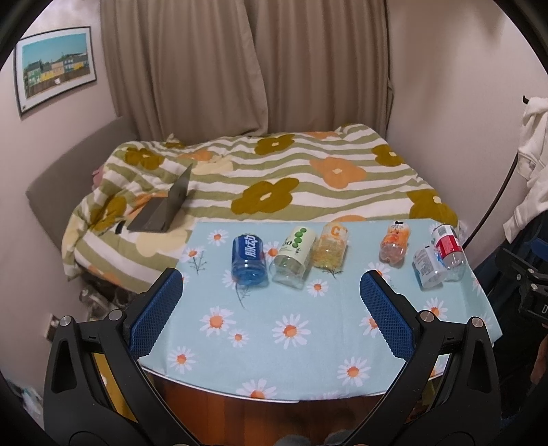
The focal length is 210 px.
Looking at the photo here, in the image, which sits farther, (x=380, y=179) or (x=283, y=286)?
(x=380, y=179)

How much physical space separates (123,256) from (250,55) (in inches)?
53.65

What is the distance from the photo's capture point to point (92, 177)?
0.967 meters

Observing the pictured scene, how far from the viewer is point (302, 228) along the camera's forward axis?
422 millimetres

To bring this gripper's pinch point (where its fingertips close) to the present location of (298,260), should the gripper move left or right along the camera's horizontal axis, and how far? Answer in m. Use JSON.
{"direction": "right", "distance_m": 0.046}

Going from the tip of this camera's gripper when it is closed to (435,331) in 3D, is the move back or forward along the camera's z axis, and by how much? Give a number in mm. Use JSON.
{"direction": "back", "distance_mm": 77}

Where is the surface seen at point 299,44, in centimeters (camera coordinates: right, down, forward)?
(18.3, -116.1, 115.1)

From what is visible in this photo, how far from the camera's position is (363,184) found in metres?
0.942

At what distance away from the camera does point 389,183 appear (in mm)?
906

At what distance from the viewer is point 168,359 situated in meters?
0.271

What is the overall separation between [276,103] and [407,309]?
5.351 feet

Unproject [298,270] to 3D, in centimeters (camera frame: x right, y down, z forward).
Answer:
(4.6, 11.2, 37.5)

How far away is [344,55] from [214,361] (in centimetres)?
179.4

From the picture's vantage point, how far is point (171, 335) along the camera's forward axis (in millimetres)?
309

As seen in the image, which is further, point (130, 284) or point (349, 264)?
point (130, 284)

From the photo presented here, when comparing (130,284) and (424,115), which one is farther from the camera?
(424,115)

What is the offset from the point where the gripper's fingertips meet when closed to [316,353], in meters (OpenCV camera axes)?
(0.071, 0.199, 0.151)

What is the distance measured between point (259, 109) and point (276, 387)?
1.480 meters

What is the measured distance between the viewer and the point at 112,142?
3.964 feet

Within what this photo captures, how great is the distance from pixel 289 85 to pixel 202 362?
1.619 meters

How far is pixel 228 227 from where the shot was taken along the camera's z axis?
0.529 meters

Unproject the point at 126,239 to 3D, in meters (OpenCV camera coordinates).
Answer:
(-0.652, 0.133, 0.767)

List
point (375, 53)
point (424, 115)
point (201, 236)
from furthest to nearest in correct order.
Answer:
point (375, 53), point (424, 115), point (201, 236)

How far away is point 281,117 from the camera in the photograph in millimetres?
1545

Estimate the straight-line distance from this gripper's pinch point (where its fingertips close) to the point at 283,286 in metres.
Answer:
0.285

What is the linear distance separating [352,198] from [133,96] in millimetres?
1748

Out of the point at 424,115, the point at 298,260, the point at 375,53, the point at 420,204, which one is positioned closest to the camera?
the point at 298,260
